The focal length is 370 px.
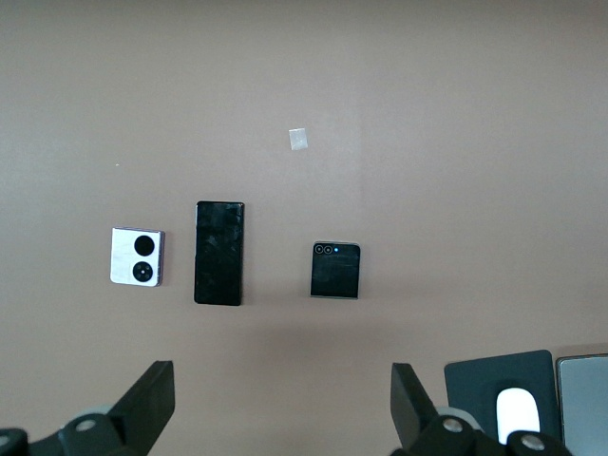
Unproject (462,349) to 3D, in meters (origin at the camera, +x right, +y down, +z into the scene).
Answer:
(0.236, 0.178, 0.556)

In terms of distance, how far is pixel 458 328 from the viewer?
0.554 metres

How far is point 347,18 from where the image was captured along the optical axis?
0.526 metres

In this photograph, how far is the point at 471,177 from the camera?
53.7 centimetres

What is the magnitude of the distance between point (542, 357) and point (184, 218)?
0.582m

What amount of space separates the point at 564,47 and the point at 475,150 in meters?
0.186

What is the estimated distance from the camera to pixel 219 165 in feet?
1.815

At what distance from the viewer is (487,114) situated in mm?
529

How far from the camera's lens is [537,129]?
527mm

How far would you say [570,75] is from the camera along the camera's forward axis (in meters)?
0.519

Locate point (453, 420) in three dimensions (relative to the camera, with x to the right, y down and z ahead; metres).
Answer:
(0.042, 0.054, 0.105)

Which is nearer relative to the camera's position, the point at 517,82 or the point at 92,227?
the point at 517,82

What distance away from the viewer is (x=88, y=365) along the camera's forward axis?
0.586 meters

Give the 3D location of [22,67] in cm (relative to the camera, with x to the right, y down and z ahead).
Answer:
(-43.1, -24.9, 55.3)

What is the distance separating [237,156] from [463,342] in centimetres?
44.1

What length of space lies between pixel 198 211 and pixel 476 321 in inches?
17.76

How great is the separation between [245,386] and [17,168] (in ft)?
1.610

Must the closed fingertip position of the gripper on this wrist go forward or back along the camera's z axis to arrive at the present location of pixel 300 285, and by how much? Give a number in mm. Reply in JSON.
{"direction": "forward", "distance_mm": 397}

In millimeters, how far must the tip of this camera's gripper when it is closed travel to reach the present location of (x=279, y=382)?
445

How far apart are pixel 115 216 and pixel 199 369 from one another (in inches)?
10.72

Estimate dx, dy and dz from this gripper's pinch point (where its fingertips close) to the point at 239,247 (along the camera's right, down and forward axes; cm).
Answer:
(-9.0, -3.9, 38.9)

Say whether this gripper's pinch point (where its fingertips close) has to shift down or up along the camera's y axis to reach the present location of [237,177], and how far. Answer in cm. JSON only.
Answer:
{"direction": "up", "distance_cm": 14.5}

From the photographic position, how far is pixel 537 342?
1.806 ft
